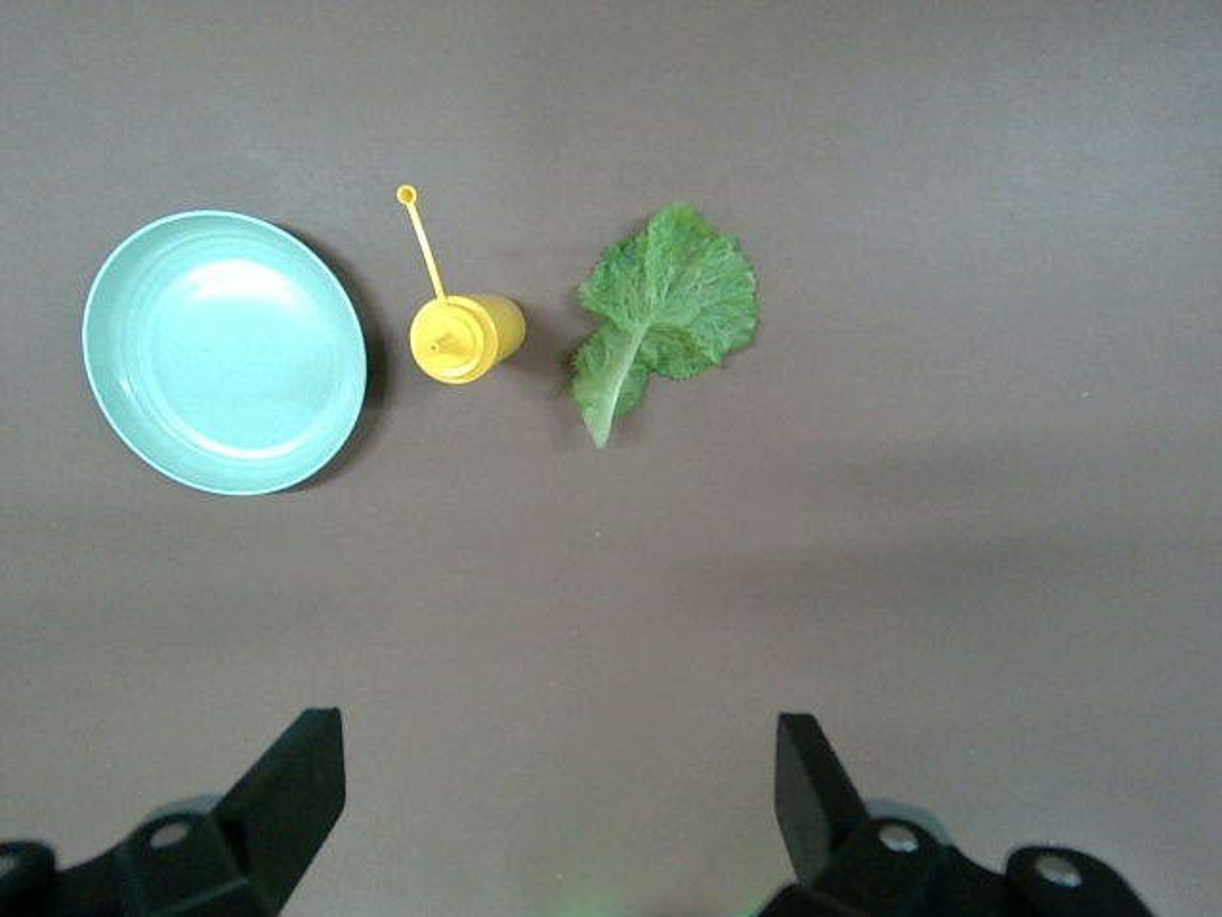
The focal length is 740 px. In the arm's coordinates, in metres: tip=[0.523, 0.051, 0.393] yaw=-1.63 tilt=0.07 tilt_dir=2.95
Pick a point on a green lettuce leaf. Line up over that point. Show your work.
Green lettuce leaf: pixel (673, 287)
Going straight down, the gripper lands at: (600, 451)
Offset right in the image ~ 0.052 m
Offset up in the image ~ 0.110 m
Image right, in the arm's axes = (cos(yaw), sin(yaw)) = (cos(-1.63), sin(-1.63)) = (-0.059, -0.998)
Image up, in the arm's axes = (-sin(yaw), cos(yaw)) = (0.998, -0.059)
Move = offset right * image right + offset up * image up = 0.052 * (-0.059, -0.998) + 0.110 * (0.998, -0.059) = (0.107, -0.058) m
Target = tip + move = (0.523, 0.051) + (0.107, -0.058) = (0.630, -0.007) m
Distance to move = sqrt(0.107**2 + (-0.058)**2) = 0.122 m
Lined up already (within 0.02 m)? 0.122 >= 0.02, so no
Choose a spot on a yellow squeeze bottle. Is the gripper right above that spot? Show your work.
Yellow squeeze bottle: pixel (464, 335)
Going straight down, the gripper lands at: (600, 451)
Offset right in the image ~ -0.067 m
Offset up in the image ~ 0.082 m
Image right, in the arm's axes = (cos(yaw), sin(yaw)) = (cos(-1.63), sin(-1.63)) = (-0.059, -0.998)
Image up, in the arm's axes = (-sin(yaw), cos(yaw)) = (0.998, -0.059)
Move = offset right * image right + offset up * image up = -0.067 * (-0.059, -0.998) + 0.082 * (0.998, -0.059) = (0.086, 0.062) m
Target = tip + move = (0.523, 0.051) + (0.086, 0.062) = (0.609, 0.113) m
Distance to move = sqrt(0.086**2 + 0.062**2) = 0.106 m
Lined up (within 0.02 m)? 0.106 >= 0.02, so no
